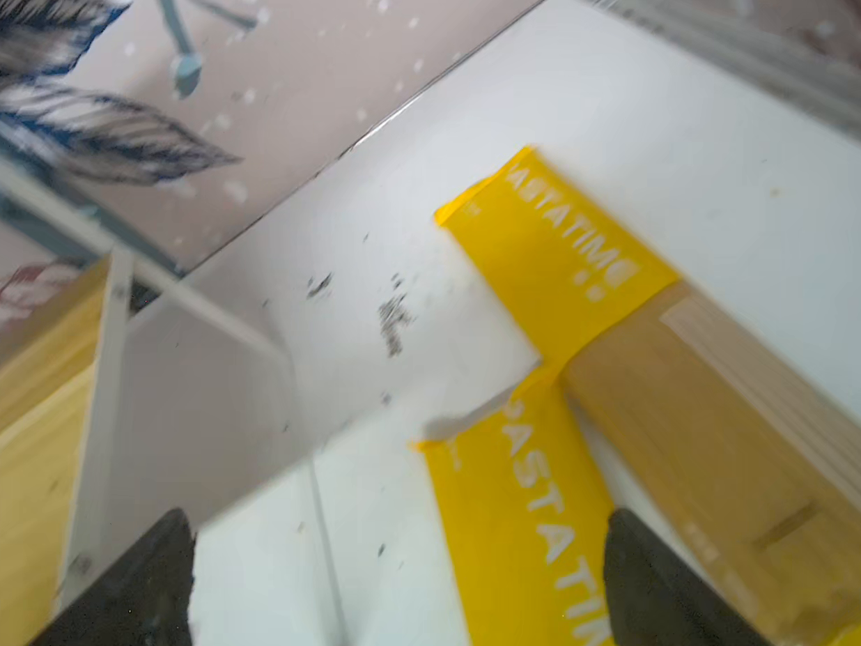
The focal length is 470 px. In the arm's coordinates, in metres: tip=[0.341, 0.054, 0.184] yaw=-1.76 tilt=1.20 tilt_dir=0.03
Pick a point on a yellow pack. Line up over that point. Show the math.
Yellow pack: pixel (566, 268)
Where the gripper would land: (565, 600)
Gap right in the image: about 0.036 m
Gap up in the image: about 0.152 m
Image right, in the arm's axes = (cos(yaw), sin(yaw)) = (cos(-1.76), sin(-1.76)) = (-0.188, -0.982)
Image up, in the arm's axes = (-sin(yaw), cos(yaw)) = (0.982, -0.188)
Move = gap right * image right + gap up * image up = 0.036 * (-0.188, -0.982) + 0.152 * (0.982, -0.188) = (0.142, -0.064) m
Target = tip + move = (0.341, 0.054) + (0.142, -0.064) = (0.483, -0.010) m
Length of the move = sqrt(0.142^2 + (-0.064)^2) = 0.156 m
Lined up to begin with (within 0.02 m)? 0.156 >= 0.02, so no
